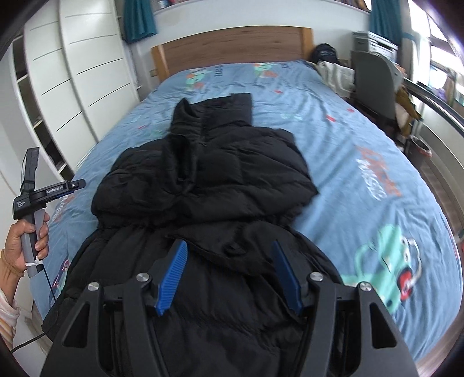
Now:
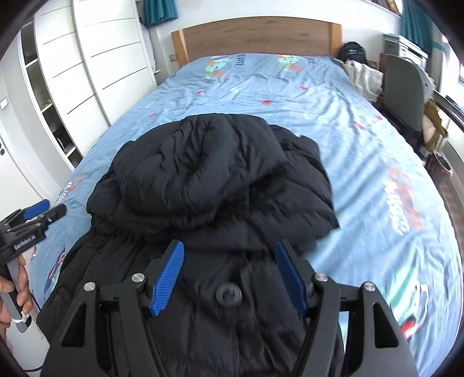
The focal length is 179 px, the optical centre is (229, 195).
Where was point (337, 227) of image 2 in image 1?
[317, 193]
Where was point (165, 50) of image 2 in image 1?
[146, 66]
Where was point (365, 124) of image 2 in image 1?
[337, 117]
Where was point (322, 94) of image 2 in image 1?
[296, 96]
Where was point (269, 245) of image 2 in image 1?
[264, 210]
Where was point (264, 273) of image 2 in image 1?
[263, 231]
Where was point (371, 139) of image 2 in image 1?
[343, 128]
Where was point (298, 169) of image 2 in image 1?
[279, 152]
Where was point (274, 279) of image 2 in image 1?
[273, 234]
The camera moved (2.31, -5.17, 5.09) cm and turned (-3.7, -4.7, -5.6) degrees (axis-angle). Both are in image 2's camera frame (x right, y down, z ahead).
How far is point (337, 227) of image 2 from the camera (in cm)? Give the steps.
Match in image 1: (317, 193)
Lens distortion: too large to triangulate
Estimated depth ≈ 21.8 cm
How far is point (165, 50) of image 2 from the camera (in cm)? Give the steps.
Match in image 1: (146, 66)
Lens distortion: too large to triangulate
Estimated depth ≈ 133.5 cm
